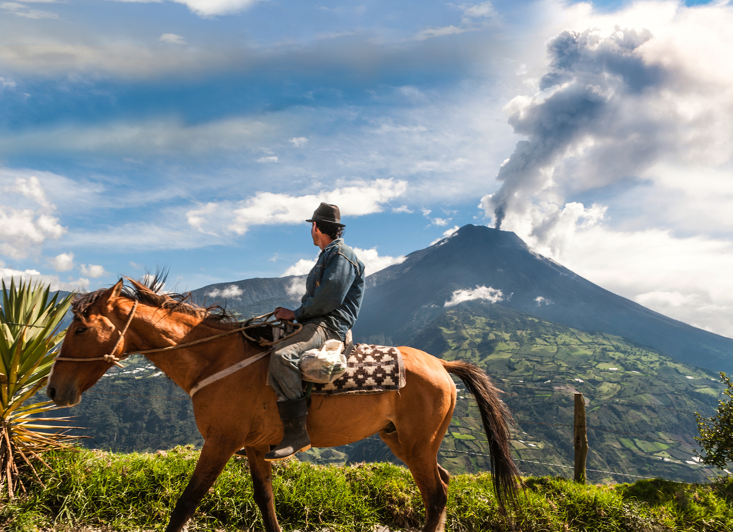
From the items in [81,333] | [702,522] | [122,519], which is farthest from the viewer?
[702,522]

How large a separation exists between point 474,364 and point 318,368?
226 centimetres

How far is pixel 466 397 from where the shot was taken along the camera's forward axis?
5.21 m

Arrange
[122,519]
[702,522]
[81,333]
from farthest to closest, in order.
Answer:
[702,522], [122,519], [81,333]

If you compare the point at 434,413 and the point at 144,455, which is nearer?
the point at 434,413

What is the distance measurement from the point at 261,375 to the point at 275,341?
0.31m

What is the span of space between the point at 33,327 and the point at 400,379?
14.7 ft

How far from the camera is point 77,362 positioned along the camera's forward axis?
2.98 metres

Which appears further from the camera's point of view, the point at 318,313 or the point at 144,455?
the point at 144,455

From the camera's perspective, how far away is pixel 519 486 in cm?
543

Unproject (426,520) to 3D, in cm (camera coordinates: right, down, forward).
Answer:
(59, 254, 390)

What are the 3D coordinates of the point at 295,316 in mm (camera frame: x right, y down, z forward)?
(-649, 459, 3568)

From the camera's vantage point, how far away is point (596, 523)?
15.2 ft

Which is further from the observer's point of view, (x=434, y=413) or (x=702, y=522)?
(x=702, y=522)

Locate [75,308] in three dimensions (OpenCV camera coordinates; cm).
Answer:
(-225, 33, 302)

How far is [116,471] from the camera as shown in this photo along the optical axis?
441 centimetres

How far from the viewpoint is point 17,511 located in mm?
3723

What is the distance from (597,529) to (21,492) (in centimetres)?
638

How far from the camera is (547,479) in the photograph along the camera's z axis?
19.2 ft

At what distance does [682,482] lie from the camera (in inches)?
251

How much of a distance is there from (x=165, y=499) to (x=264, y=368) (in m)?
2.21

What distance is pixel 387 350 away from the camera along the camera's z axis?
3900 millimetres

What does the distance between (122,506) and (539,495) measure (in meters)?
4.89
